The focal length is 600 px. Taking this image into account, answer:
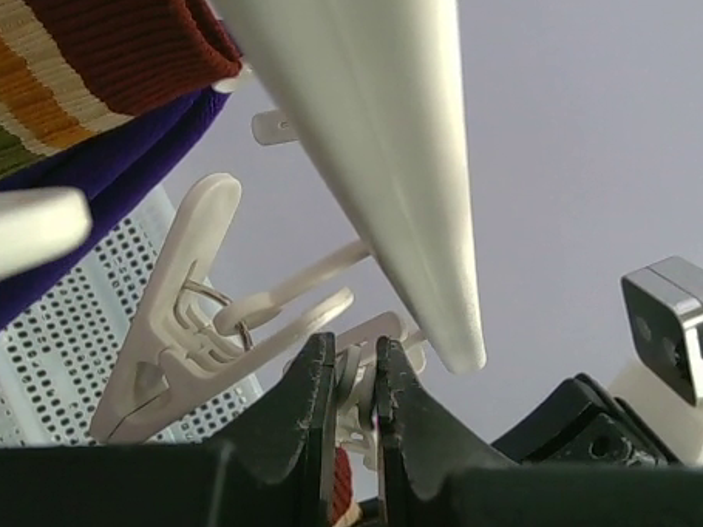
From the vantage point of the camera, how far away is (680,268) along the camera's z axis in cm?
21.7

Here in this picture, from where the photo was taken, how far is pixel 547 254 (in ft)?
2.29

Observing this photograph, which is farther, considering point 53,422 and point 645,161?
point 645,161

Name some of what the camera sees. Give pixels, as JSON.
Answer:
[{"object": "white peg", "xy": [366, 345]}, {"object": "striped sock", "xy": [70, 28]}, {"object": "hanger bar", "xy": [371, 82]}, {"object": "purple sock", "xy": [101, 190]}, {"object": "free peg", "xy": [186, 306]}]

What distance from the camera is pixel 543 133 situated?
0.67m

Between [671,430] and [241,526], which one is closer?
[241,526]

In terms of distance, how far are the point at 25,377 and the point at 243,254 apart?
1.096 ft

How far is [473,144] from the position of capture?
693 millimetres

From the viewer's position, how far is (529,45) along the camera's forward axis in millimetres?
654

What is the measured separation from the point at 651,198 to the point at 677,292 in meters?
0.51

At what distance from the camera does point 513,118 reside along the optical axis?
675mm

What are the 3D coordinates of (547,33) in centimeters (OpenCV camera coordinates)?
(21.2, -24.9, 64.7)

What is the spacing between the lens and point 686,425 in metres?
0.21

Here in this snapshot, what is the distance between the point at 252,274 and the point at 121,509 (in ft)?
2.57

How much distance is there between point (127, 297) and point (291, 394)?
58.2cm

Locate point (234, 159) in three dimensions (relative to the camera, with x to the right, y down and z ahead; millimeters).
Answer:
(-150, -132, 777)

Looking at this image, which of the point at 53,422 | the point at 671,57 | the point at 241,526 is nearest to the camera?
the point at 241,526

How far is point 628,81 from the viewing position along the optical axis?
0.64m
